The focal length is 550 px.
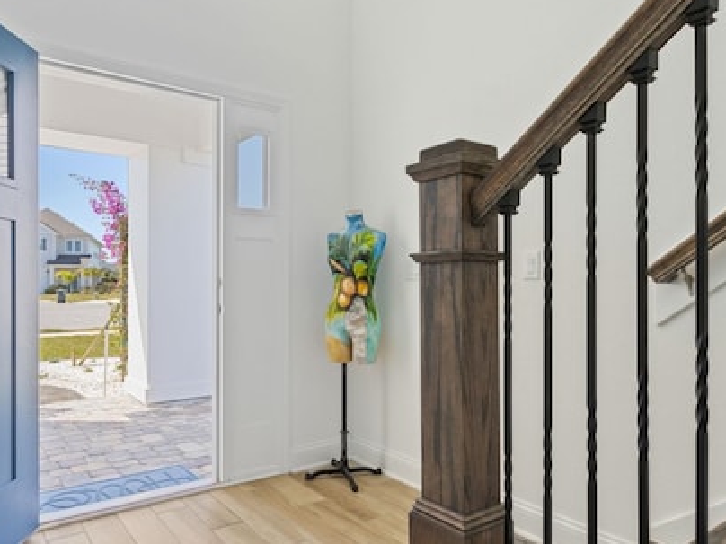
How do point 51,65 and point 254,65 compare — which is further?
point 254,65

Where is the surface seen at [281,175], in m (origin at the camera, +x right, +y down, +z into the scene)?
(-0.47, -0.54, 3.07)

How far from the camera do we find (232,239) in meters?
2.88

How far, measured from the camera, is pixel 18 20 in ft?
7.41

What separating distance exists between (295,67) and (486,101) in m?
1.15

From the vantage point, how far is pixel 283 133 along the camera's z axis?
3095 mm

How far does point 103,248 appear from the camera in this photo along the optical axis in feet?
17.9

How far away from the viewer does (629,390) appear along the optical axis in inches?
81.9

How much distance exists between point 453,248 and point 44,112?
13.1ft

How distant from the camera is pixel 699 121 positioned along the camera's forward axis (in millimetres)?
836

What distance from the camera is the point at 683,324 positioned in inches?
77.1

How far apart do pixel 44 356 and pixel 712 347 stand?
646 centimetres

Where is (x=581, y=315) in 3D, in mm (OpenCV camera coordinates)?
(846, 175, 2245)

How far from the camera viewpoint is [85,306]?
230 inches

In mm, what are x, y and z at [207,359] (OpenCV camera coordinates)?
(-1467, 828, 4992)

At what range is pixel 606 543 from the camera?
2.15m

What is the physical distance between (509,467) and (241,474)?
2.06 metres

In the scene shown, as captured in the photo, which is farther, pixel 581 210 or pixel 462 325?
pixel 581 210

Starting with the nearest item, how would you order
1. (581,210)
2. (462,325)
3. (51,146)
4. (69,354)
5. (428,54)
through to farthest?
(462,325)
(581,210)
(428,54)
(51,146)
(69,354)

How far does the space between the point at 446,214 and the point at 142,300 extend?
13.9 ft

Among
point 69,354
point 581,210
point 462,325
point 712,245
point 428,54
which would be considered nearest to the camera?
point 462,325

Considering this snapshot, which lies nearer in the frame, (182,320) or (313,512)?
(313,512)

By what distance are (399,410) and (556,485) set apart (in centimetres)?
93
